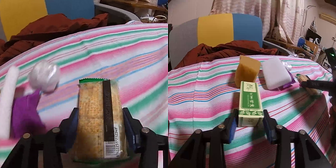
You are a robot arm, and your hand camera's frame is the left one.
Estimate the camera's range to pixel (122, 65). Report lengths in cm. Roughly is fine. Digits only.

17

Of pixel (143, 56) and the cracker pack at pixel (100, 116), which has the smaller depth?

cracker pack at pixel (100, 116)

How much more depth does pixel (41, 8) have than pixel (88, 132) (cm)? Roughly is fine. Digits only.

46

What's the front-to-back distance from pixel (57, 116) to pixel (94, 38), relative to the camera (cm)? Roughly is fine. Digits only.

10

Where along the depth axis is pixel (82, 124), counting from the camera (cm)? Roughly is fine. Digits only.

10

